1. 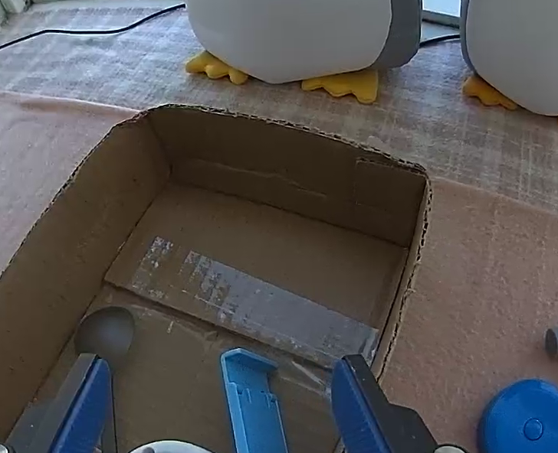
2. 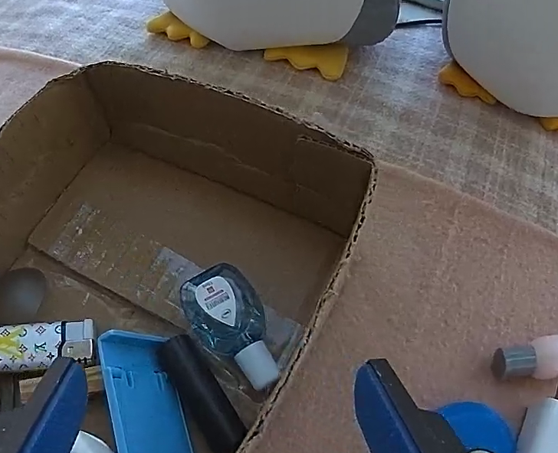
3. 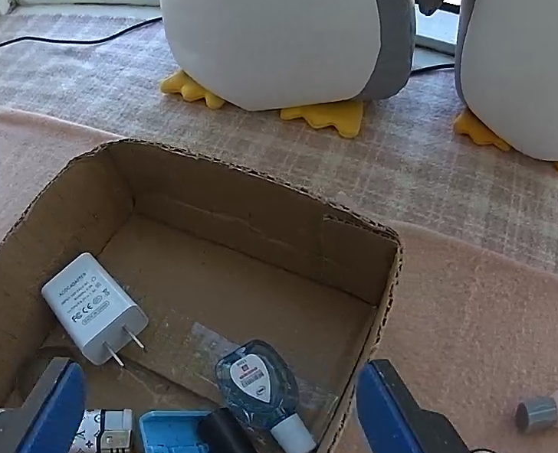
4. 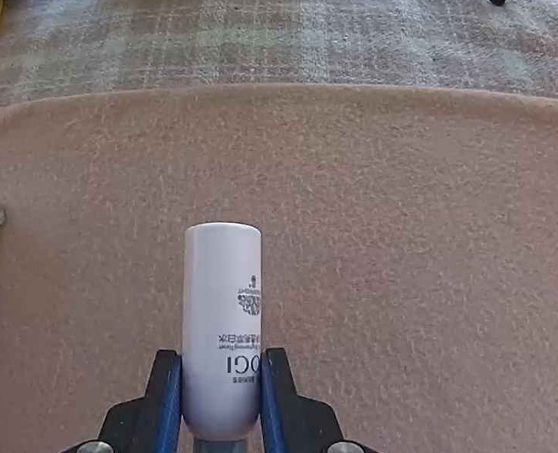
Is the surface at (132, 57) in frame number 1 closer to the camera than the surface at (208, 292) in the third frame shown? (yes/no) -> No.
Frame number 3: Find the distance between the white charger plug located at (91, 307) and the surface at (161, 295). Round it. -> 4 cm.
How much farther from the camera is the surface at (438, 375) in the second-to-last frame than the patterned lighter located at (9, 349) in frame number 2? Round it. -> 3 cm.
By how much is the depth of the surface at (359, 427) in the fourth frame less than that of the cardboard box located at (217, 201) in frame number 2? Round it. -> 10 cm.
